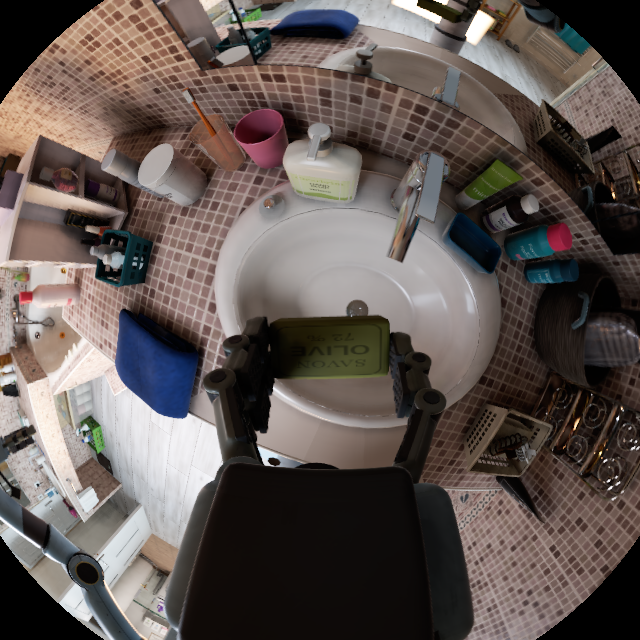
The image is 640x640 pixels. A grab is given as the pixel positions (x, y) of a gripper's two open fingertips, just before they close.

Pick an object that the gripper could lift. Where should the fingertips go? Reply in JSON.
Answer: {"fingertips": [[150, 192], [181, 149]]}

